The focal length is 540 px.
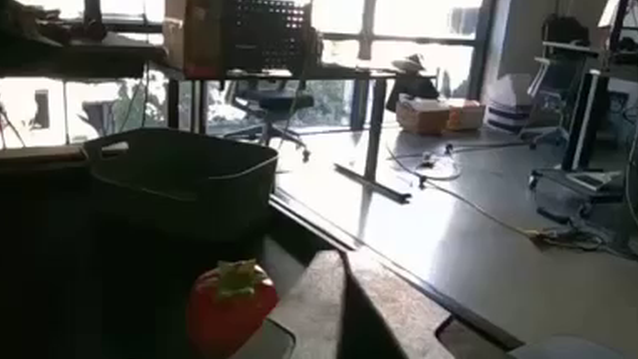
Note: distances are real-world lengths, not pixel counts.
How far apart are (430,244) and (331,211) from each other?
2.065ft

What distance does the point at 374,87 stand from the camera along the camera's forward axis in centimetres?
332.1

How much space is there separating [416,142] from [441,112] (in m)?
0.524

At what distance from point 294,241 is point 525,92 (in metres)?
5.220

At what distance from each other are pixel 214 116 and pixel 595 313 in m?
2.629

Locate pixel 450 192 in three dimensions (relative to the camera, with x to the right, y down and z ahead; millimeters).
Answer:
(854, 88, 3599)

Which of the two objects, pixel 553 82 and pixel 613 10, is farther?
pixel 553 82

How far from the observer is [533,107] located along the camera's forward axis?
17.078 feet

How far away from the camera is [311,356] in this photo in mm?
64

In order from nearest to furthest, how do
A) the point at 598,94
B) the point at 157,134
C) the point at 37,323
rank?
the point at 37,323
the point at 157,134
the point at 598,94

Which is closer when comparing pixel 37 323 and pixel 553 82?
pixel 37 323

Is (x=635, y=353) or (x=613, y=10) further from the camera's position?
(x=613, y=10)

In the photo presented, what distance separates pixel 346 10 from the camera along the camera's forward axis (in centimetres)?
445.3

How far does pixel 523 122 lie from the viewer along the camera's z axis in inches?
207.70

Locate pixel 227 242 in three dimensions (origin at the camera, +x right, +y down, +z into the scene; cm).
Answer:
(-9.6, 6.7, 57.0)

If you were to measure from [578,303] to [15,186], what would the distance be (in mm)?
2296

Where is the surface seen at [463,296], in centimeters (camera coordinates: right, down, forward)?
(60.7, 49.3, 231.3)

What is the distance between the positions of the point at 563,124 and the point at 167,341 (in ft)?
16.314

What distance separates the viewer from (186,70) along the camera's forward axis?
8.045ft

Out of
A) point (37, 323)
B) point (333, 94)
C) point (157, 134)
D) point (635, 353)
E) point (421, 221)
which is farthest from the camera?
point (333, 94)

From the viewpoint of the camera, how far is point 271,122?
12.718 ft

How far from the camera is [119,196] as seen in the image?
0.573 meters

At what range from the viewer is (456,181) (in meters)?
3.838
